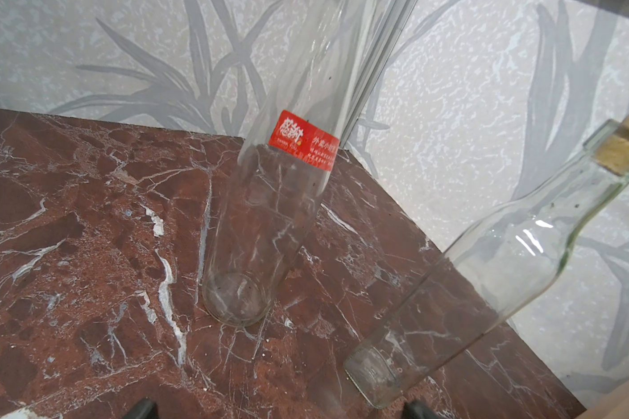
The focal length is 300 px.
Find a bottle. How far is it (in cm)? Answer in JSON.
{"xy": [506, 257], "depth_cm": 18.6}
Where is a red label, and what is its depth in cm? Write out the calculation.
Location: (295, 137)
Edge pixels: (275, 126), (336, 155)
Size in pixels = √((336 − 275)² + (155 − 126)²) = 68 px
Physical size ≈ 4.2 cm
Depth = focal length × physical size / size in pixels = 300 × 4.2 / 68 = 18.5 cm
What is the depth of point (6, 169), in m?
0.34
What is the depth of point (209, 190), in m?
0.43
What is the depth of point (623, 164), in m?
0.15
